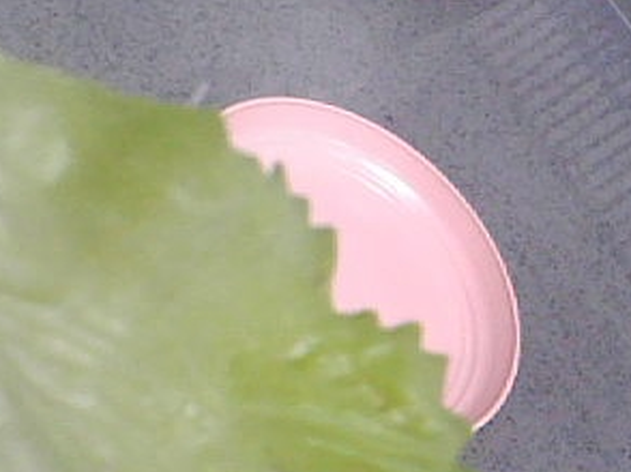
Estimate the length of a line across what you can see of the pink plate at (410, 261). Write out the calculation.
Real span ≈ 19.3 cm
Edge pixels: (250, 101), (517, 368)
Span in pixels = √((517 - 250)² + (368 - 101)²) = 378 px
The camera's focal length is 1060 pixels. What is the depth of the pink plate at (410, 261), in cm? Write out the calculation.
Distance = focal length × real span / span in pixels = 1060 × 19.3 / 378 = 54.1 cm
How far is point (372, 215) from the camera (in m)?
0.57
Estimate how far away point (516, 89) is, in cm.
74.4
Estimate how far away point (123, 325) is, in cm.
9.0
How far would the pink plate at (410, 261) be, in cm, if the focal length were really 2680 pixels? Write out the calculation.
Distance = focal length × real span / span in pixels = 2680 × 19.3 / 378 = 136.8 cm
